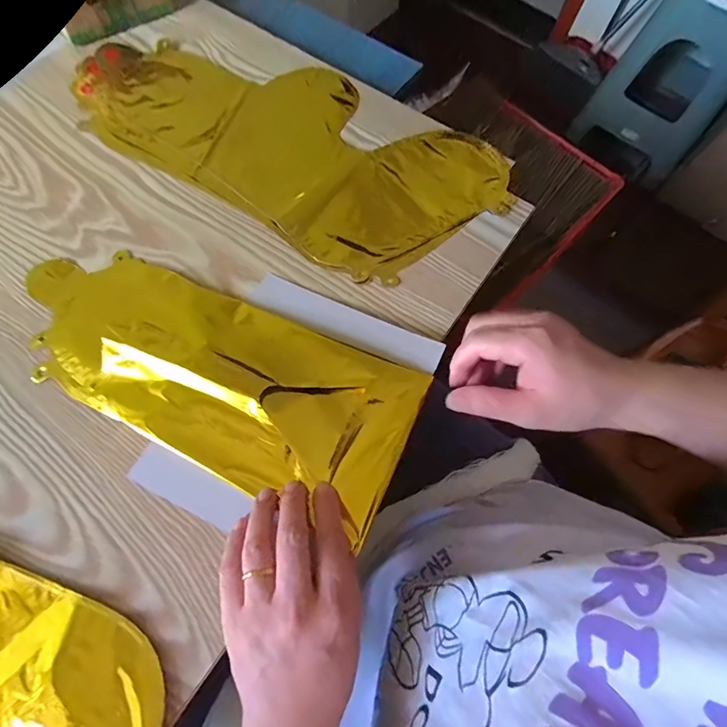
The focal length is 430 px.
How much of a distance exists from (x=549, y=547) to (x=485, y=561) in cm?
4.6

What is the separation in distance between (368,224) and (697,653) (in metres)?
0.355

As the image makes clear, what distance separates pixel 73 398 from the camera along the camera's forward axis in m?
0.318

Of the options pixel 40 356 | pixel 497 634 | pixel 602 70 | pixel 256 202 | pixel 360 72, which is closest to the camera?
pixel 497 634

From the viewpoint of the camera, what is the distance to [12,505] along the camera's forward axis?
11.41 inches

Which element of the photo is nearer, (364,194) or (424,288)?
(424,288)

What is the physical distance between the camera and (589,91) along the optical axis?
1.687m

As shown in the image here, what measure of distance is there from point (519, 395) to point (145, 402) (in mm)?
264

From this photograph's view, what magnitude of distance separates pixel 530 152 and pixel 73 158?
78.6cm

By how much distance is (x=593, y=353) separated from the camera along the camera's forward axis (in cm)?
29.1

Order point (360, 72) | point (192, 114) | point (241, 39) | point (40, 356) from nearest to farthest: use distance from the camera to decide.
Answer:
point (40, 356)
point (192, 114)
point (241, 39)
point (360, 72)

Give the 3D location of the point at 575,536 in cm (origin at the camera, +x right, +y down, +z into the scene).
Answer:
(15.2, 12.3, 31.0)

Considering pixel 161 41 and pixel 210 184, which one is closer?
pixel 210 184

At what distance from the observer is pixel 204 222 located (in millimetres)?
389

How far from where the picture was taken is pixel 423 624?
0.289 metres

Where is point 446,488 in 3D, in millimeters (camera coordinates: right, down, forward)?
(89, 134, 463)

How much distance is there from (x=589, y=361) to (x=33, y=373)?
15.75 inches

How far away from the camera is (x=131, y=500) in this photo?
0.969 ft

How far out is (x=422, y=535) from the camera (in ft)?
1.289

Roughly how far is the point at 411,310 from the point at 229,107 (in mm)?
295

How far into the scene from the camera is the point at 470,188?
422 mm

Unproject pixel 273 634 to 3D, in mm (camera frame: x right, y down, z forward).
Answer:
(-49, 146, 232)

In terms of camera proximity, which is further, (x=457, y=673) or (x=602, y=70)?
(x=602, y=70)
